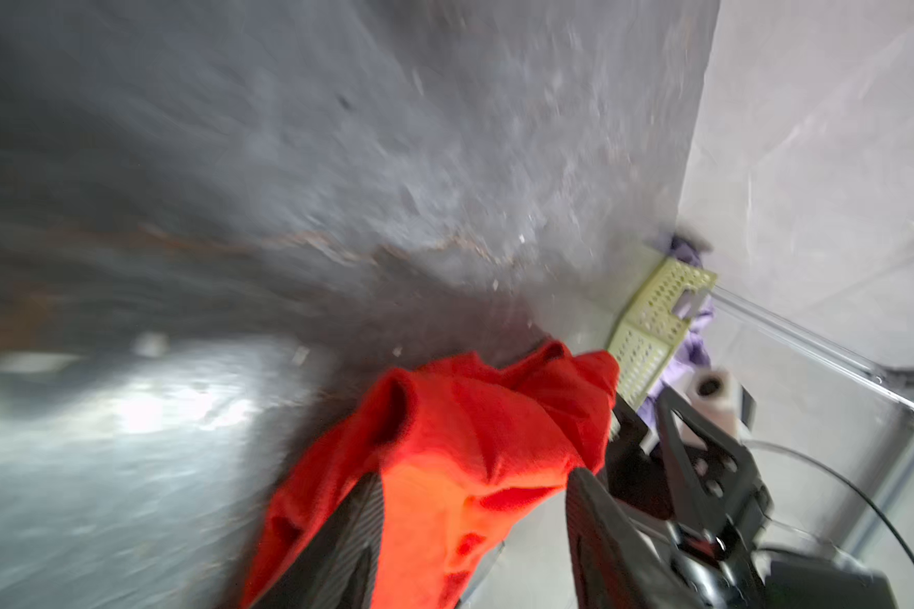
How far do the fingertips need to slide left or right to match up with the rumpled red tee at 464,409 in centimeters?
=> 0.3 centimetres to the left
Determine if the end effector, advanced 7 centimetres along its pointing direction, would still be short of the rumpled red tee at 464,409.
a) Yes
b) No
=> b
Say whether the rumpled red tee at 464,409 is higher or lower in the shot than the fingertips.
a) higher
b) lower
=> a
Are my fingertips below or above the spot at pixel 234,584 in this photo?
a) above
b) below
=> a
